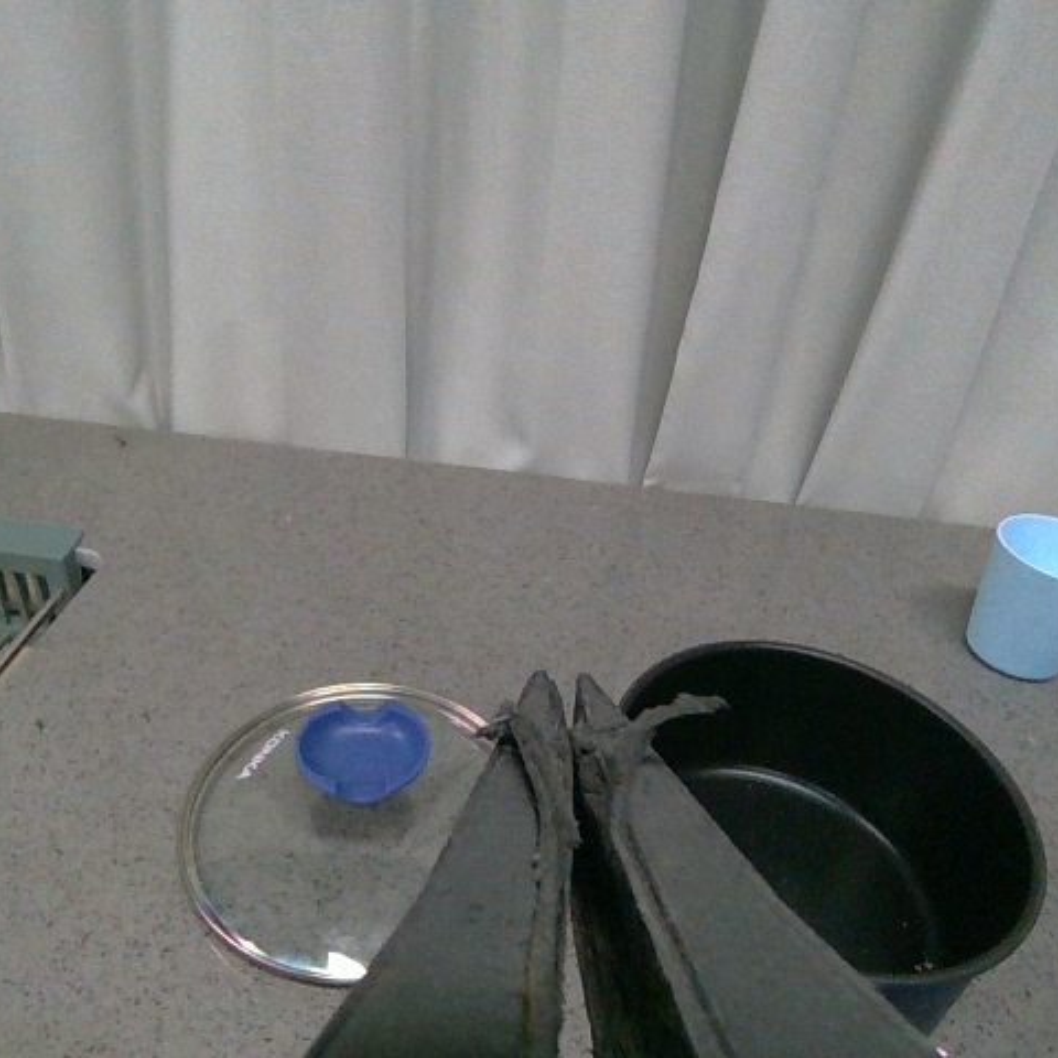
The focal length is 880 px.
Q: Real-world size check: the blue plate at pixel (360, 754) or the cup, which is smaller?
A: The blue plate.
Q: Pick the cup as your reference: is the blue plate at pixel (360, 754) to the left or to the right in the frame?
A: Left.
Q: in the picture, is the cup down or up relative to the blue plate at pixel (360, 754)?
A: Up.
